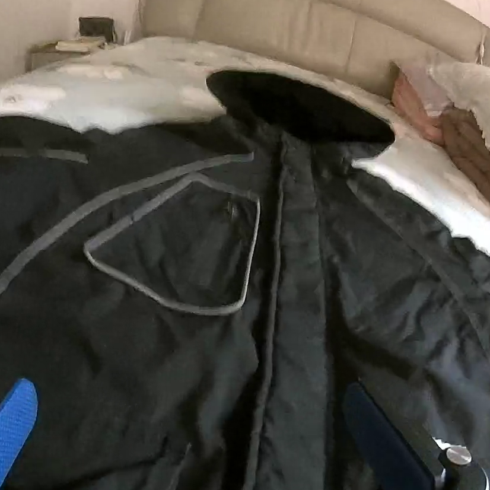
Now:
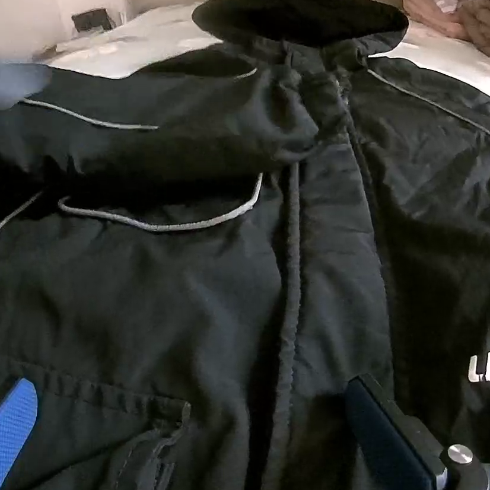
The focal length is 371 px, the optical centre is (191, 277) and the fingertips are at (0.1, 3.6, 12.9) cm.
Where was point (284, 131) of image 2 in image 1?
[271, 234]
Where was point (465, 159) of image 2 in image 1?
[405, 285]
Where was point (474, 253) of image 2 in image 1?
[392, 368]
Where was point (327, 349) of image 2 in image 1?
[287, 414]
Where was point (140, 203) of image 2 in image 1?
[153, 275]
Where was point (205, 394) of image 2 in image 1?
[202, 436]
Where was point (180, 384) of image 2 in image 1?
[182, 430]
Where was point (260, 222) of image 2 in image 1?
[244, 315]
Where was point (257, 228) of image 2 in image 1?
[242, 319]
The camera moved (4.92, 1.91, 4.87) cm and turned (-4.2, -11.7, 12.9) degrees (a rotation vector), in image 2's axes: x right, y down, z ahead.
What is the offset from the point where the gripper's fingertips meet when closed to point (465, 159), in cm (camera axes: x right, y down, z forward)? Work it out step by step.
Match in image 1: (405, 285)
Lens distortion: too large to triangulate
Estimated depth ≈ 18.7 cm
Right of the camera ≈ 18.3 cm
Down from the camera ≈ -7.8 cm
Offset = (right, down, depth) − fingertips = (18.3, -7.8, 18.7) − (0.1, 3.6, 12.9) = (18.2, -11.4, 5.8) cm
Would the fingertips close on that exact spot? no
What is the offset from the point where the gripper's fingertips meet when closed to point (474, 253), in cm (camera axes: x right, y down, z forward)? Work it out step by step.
Match in image 1: (392, 368)
Lens distortion: too large to triangulate
Estimated depth ≈ 12.3 cm
Right of the camera ≈ 12.0 cm
Down from the camera ≈ -1.0 cm
Offset = (right, down, depth) − fingertips = (12.0, -1.0, 12.3) − (0.1, 3.6, 12.9) = (11.9, -4.6, -0.6) cm
Would the fingertips close on that exact spot? no
